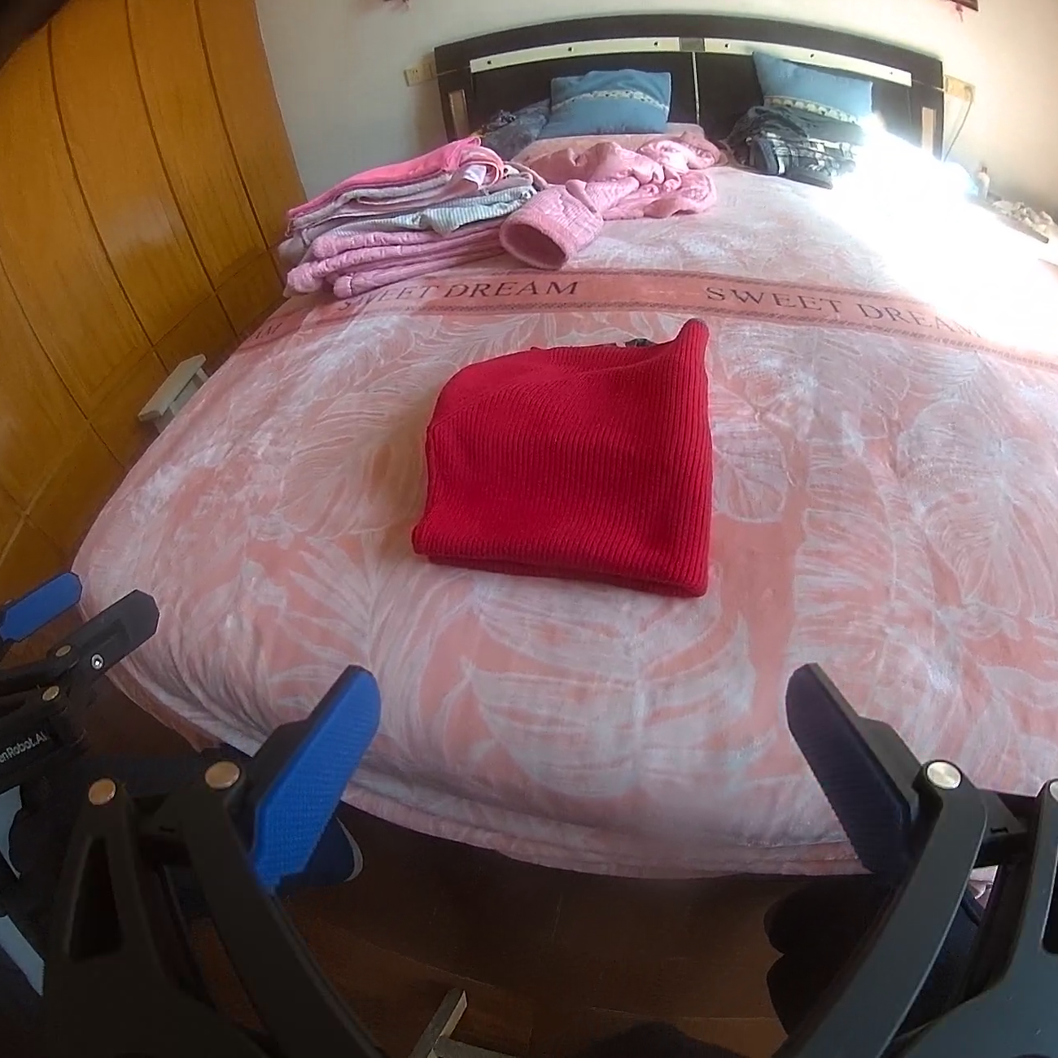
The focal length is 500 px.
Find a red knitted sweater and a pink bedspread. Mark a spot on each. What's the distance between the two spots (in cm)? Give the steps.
Red knitted sweater: at (570, 461), depth ≈ 36.7 cm
Pink bedspread: at (990, 545), depth ≈ 31.3 cm
Gap in the image plane ≈ 35.4 cm
Depth gap = 36.7 - 31.3 = 5.4 cm
Distance = √(gap in the image plane² + depth gap²) = √(35.4² + 5.4²) = 35.8 cm
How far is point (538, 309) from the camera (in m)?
0.597
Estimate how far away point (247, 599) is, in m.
0.355
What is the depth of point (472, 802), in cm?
29.6
